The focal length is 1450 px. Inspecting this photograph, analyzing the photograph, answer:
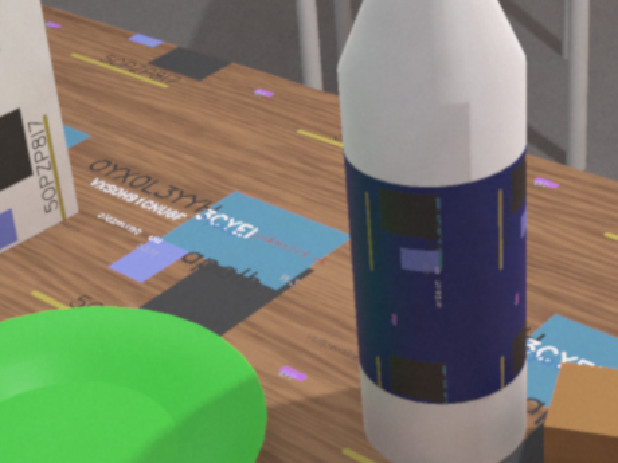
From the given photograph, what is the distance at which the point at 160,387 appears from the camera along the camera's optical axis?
718 mm

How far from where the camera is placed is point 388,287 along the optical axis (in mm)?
616

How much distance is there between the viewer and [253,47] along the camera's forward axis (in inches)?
103.04

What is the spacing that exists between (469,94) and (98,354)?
0.888 ft

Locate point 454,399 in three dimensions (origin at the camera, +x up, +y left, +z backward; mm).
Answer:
(-73, -63, -637)

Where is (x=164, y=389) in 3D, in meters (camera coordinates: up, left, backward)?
(-0.078, 0.071, -0.716)

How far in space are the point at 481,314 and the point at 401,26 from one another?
0.436 feet

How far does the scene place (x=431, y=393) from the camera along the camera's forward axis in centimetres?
63.7

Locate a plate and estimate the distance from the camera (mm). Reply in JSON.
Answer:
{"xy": [59, 423], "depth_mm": 704}

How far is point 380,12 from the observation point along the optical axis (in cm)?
56.6

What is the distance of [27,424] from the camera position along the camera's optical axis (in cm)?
70.5

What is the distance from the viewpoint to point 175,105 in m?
0.999

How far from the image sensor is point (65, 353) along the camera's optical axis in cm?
74.2

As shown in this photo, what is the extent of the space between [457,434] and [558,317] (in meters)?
0.132

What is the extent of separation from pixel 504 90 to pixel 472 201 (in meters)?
0.047
